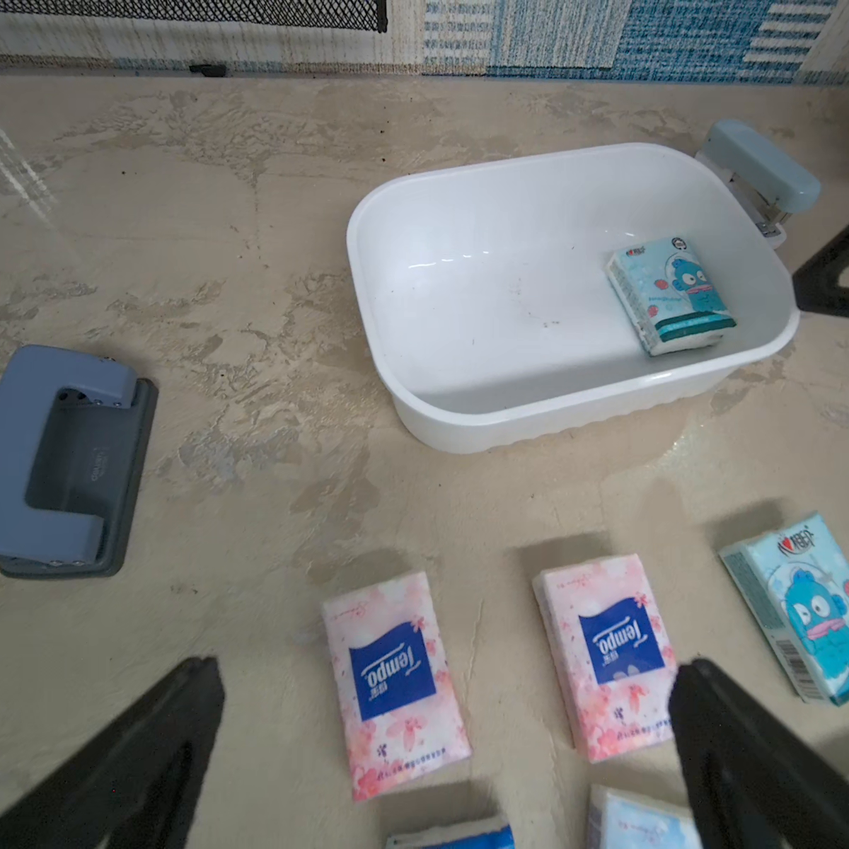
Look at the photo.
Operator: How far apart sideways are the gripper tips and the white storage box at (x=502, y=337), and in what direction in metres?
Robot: 0.035 m to the right
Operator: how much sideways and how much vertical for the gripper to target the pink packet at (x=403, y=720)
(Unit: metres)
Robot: 0.019 m to the left, 0.105 m down
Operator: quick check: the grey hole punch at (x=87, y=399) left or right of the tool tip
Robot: left
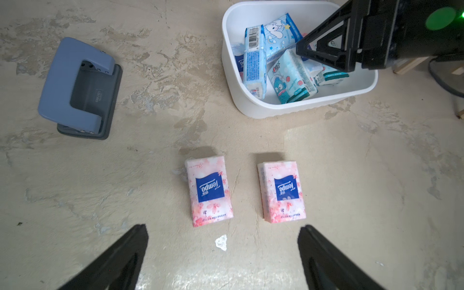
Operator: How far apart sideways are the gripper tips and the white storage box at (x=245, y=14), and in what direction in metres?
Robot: 0.033 m to the right
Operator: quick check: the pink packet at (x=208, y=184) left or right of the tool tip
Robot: left
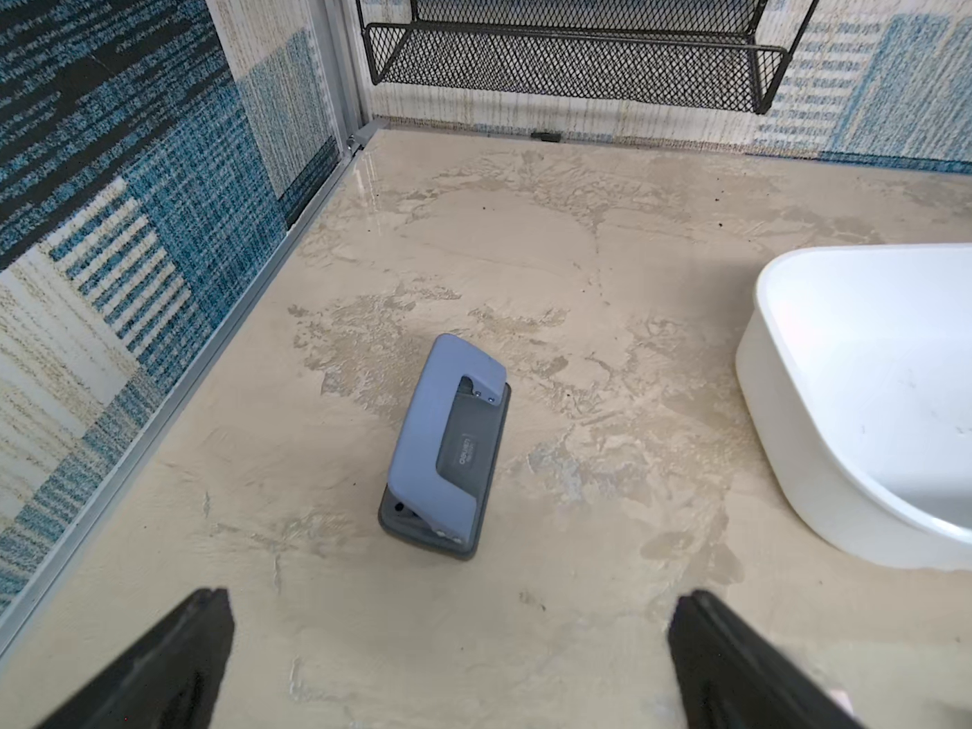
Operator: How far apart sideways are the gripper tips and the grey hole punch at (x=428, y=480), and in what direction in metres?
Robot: 0.013 m to the left
